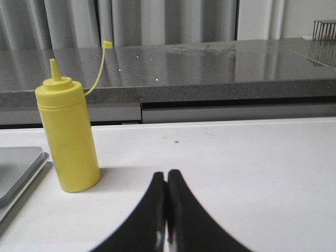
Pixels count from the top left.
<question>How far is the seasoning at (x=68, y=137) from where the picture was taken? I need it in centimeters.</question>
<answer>Close to 33.1 cm.</answer>
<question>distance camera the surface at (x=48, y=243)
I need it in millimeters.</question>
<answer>About 318 mm.</answer>
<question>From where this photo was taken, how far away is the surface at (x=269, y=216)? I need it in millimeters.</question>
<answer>Approximately 337 mm.</answer>
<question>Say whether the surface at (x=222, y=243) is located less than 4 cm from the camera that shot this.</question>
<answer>nope</answer>
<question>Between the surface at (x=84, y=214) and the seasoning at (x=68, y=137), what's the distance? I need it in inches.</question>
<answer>Roughly 4.4 in in a straight line.</answer>
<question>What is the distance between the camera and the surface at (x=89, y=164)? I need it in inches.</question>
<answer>Estimated at 14.3 in.</answer>
